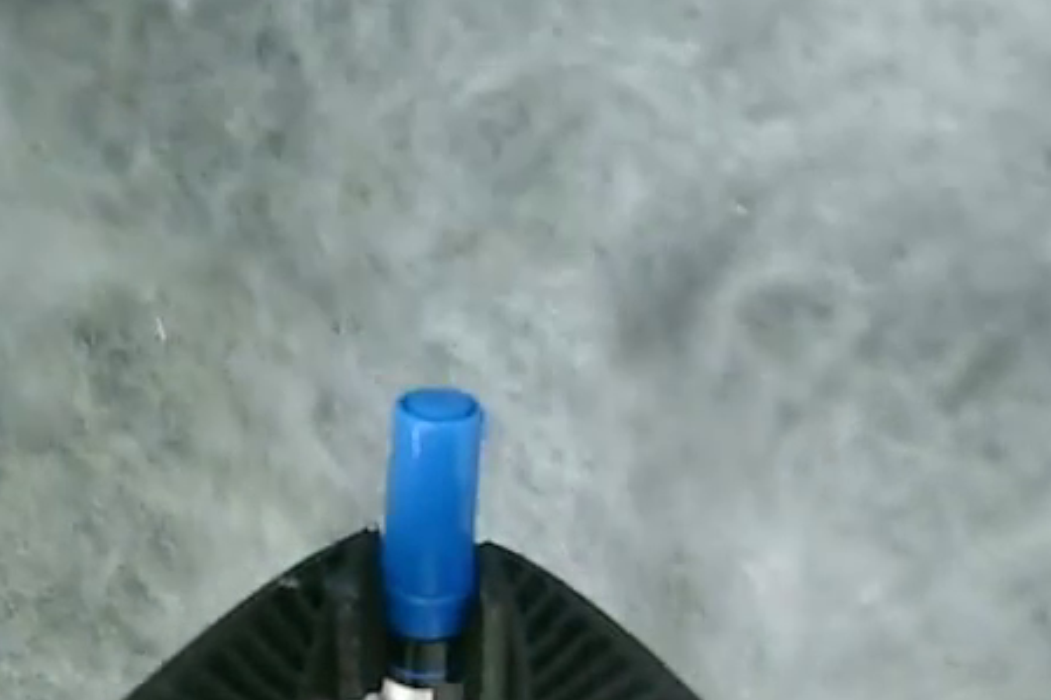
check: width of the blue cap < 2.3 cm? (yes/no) Yes.
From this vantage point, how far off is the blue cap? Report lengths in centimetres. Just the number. 12.4
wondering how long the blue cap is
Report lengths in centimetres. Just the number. 3.0
